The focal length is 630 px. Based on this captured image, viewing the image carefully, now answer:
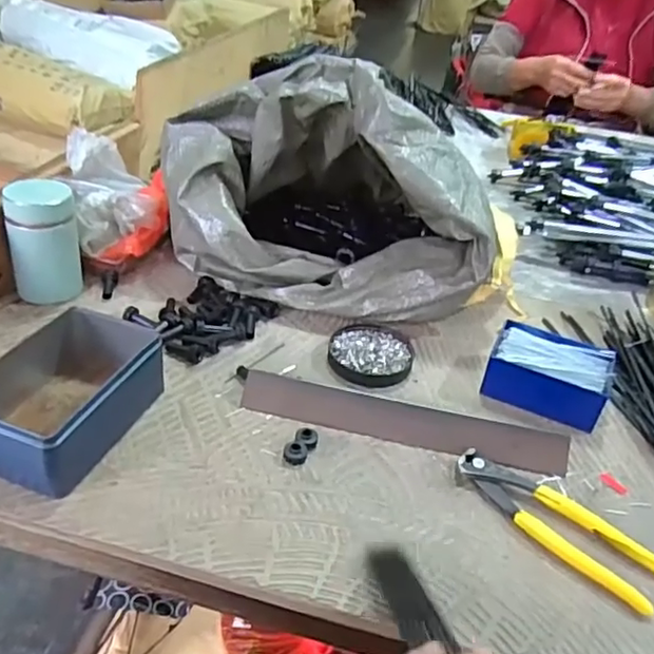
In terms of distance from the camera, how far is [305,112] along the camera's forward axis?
67.7cm

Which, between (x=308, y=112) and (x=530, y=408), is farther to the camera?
(x=308, y=112)

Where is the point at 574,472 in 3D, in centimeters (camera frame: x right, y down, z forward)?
(21.3, 12.5, 54.7)

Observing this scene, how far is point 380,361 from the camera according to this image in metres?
0.633

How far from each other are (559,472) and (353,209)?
46.5 centimetres

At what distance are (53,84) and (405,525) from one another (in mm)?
2470

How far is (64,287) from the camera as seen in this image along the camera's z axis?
68.1 centimetres

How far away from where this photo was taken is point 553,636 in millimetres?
418

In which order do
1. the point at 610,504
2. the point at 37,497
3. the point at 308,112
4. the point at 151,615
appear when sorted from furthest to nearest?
1. the point at 151,615
2. the point at 308,112
3. the point at 610,504
4. the point at 37,497

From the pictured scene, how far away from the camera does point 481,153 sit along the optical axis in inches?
51.03

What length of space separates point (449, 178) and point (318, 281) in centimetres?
17.5

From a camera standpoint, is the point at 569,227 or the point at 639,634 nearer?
the point at 639,634

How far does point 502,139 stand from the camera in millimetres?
1321

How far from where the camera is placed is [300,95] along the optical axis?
65.6 cm

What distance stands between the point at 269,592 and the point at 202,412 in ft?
0.594

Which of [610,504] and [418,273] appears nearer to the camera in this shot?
[610,504]

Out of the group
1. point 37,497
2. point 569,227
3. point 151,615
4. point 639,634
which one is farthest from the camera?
point 151,615

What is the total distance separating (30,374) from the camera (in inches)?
21.71

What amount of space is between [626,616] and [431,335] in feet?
1.114

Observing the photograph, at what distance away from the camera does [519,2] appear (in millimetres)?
1724

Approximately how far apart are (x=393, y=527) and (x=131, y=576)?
20.0 cm

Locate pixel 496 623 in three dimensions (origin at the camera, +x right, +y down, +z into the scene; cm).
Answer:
(11.2, 19.7, 42.1)

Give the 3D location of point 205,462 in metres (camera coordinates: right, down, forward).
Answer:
(-0.098, 0.109, 0.510)
